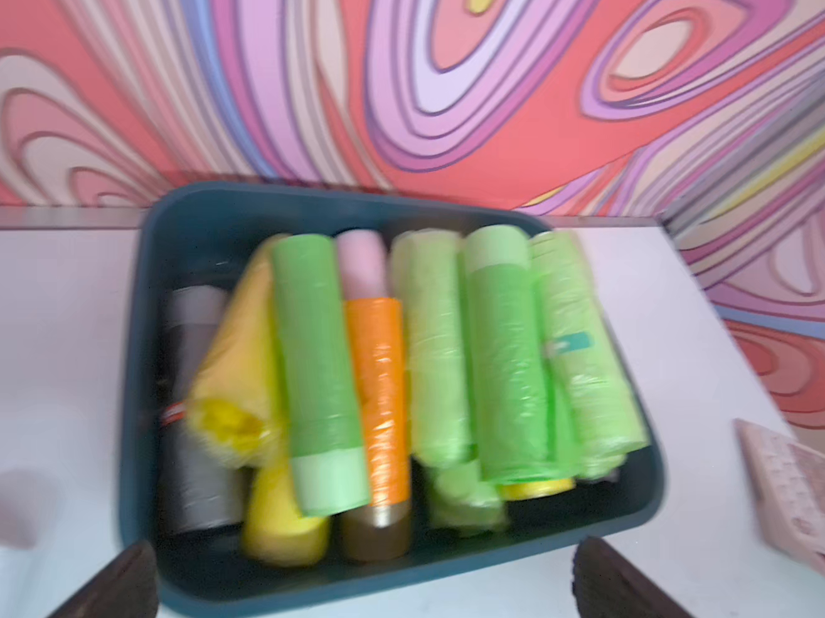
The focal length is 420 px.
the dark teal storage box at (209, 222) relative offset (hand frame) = Left 11.0 centimetres, then up 1.3 centimetres, then forward 24.4 centimetres.
